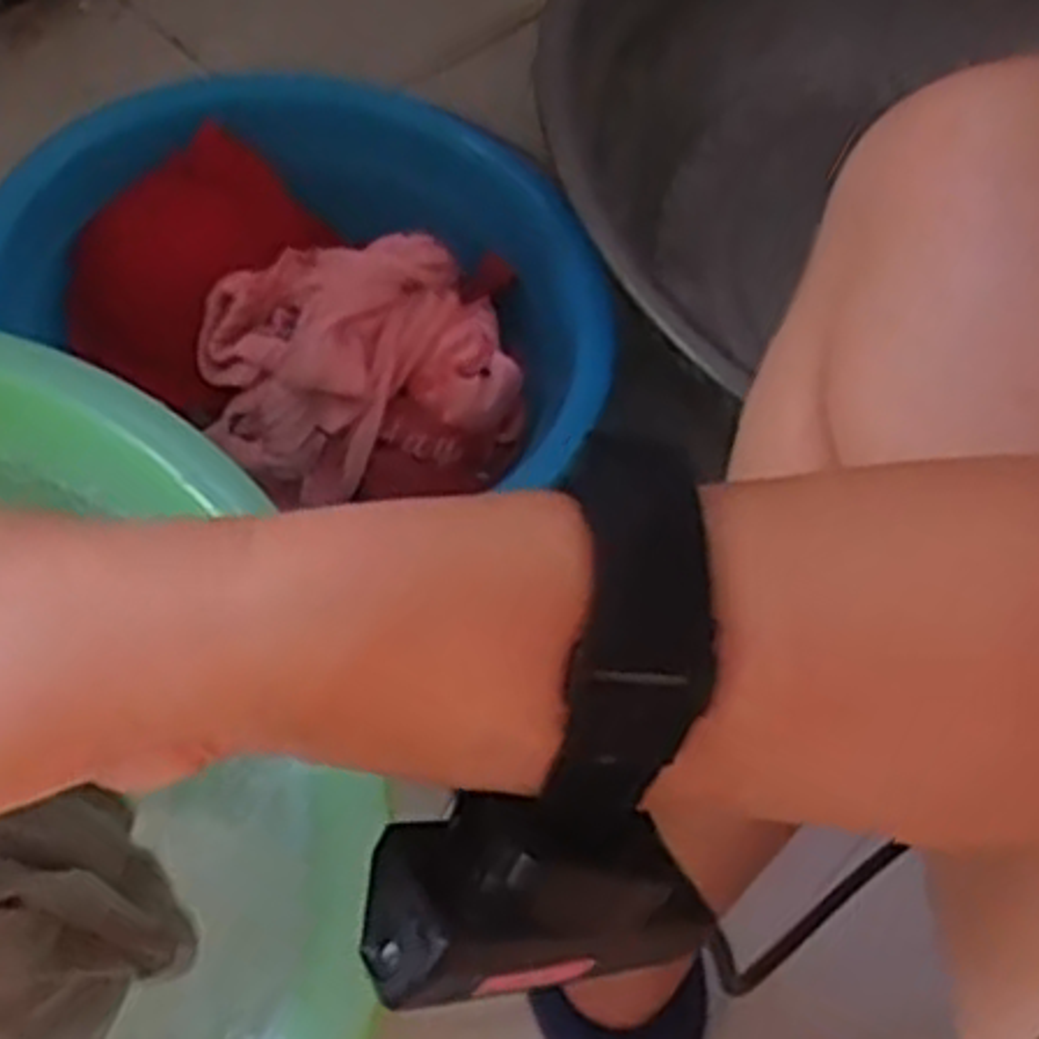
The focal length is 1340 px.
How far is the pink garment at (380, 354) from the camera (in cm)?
77.9
